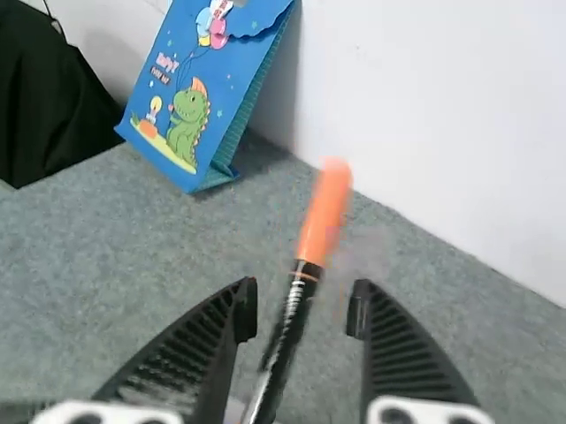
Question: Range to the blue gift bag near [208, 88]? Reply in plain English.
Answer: Roughly 51.0 cm from the viewpoint.

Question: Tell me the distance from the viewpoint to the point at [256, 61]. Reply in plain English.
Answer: Roughly 47.7 cm.

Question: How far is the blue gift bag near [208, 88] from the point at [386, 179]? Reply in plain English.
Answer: About 25.4 cm apart.

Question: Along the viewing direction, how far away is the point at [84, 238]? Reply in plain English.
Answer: It's 47.2 cm away.

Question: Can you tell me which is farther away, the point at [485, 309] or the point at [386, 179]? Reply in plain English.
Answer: The point at [386, 179] is more distant.

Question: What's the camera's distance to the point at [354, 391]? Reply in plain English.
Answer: 34.5 cm from the camera.

